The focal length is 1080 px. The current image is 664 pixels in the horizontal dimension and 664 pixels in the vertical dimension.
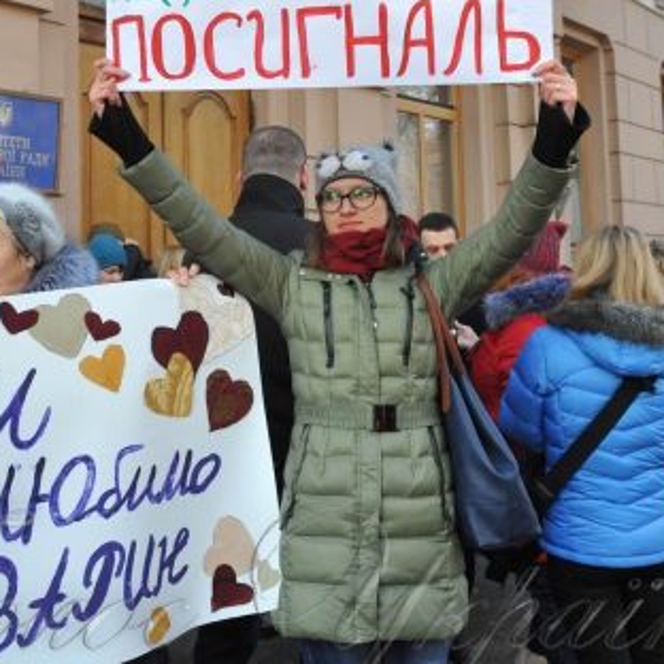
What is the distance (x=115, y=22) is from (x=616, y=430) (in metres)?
1.72

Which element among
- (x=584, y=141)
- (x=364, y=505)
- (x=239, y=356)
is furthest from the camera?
(x=584, y=141)

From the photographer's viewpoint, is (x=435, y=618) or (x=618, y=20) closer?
(x=435, y=618)

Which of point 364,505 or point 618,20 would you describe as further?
point 618,20

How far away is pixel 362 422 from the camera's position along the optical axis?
244 centimetres

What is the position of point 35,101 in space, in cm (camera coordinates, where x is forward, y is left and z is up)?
(585, 165, 128)

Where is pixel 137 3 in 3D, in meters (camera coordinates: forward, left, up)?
(2.86, 0.53, 0.90)

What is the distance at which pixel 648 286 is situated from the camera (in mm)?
2959

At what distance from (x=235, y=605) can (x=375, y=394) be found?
0.74 meters

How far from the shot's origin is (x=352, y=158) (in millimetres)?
2491

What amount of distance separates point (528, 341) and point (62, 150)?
12.8 feet

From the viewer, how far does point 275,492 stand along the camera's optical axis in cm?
291

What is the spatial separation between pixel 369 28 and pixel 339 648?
5.07 ft

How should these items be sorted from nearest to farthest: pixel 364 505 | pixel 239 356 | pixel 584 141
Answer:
pixel 364 505 < pixel 239 356 < pixel 584 141

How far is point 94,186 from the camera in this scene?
21.8 feet

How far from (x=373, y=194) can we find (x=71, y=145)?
413cm

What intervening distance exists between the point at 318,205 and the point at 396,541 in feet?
2.53

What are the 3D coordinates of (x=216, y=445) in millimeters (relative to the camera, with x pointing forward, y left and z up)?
(2821, 299, -289)

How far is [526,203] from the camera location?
244cm

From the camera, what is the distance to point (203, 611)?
110 inches

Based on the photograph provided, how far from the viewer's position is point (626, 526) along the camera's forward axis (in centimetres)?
288

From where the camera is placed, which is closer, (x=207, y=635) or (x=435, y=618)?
(x=435, y=618)

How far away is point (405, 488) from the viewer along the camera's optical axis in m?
2.43
